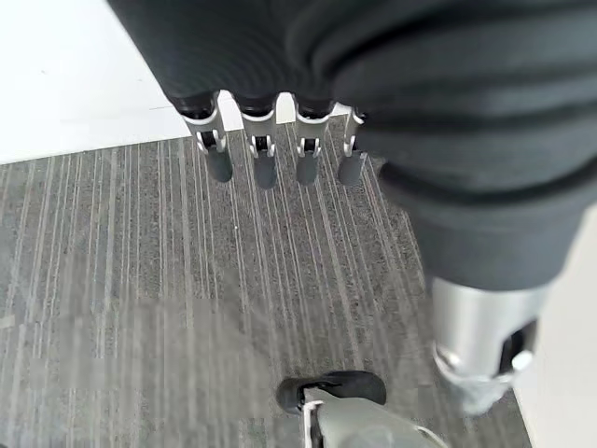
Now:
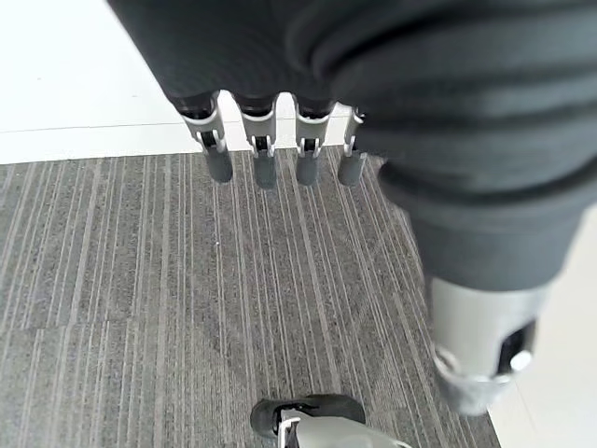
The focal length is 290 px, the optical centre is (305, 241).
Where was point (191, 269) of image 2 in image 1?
[212, 255]
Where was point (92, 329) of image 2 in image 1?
[125, 314]
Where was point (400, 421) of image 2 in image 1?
[422, 398]
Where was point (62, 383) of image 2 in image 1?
[103, 365]
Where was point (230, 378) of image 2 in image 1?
[256, 358]
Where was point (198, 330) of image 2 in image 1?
[223, 314]
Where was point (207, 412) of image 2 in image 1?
[236, 389]
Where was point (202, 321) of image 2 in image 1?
[227, 305]
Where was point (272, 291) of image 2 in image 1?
[293, 274]
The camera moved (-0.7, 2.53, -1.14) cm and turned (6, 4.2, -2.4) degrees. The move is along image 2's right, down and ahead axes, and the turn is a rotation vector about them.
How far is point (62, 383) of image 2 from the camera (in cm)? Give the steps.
Same point in image 1: (103, 365)
Lens distortion: small
Without the rotation = (103, 365) rotated by (-6, -4.2, 2.4) degrees = (51, 401)
Shift in y = 401 - 383 = 18 px
Pixels from centre = 401 - 241 = 160 px
Depth = (focal length · move down - pixels from centre · move ahead) / shift = (290 · 2.53 - 160 · (-1.14)) / 18 = (733.7 - (-182.4)) / 18 = 916.1 / 18 = 50.9 cm
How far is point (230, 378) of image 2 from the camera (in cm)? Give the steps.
Same point in image 1: (256, 358)
Lens distortion: small
Without the rotation = (256, 358) rotated by (-6, -4.2, 2.4) degrees = (225, 395)
Shift in y = 395 - 378 = 17 px
Pixels from centre = 395 - 241 = 154 px
Depth = (focal length · move down - pixels from centre · move ahead) / shift = (290 · 2.53 - 154 · (-1.14)) / 17 = (733.7 - (-175.56)) / 17 = 909.26 / 17 = 53.5 cm
